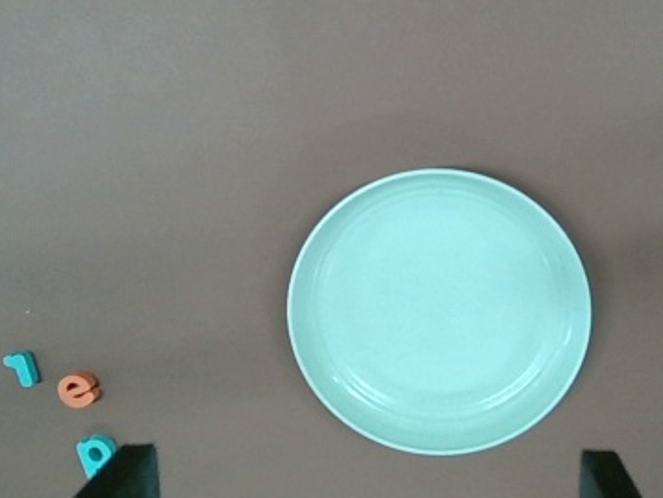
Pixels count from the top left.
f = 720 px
Prompt: In which lateral direction, left or right, does the blue plate @ column 441, row 298 sit relative to the gripper?
(A) left (B) right
Response: B

Prompt: the depth at the blue plate @ column 441, row 298?
(A) 48.5 cm (B) 15.2 cm (C) 27.2 cm
Response: A

